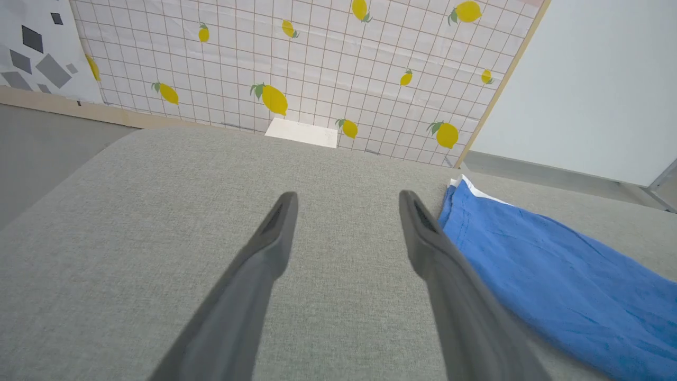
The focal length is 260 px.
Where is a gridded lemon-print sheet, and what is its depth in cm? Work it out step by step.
Location: (317, 64)
Endpoints: (99, 83), (503, 83)
Span in pixels = 503 − 99 = 404 px
Physical span ≈ 125.4 cm
Depth = focal length × physical span ÷ span in pixels = 260 × 125.4 ÷ 404 = 80.7 cm
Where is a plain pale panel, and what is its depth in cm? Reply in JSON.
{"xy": [598, 90], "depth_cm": 93.5}
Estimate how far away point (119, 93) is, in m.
0.805
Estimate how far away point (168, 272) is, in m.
0.186
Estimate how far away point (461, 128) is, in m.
0.852
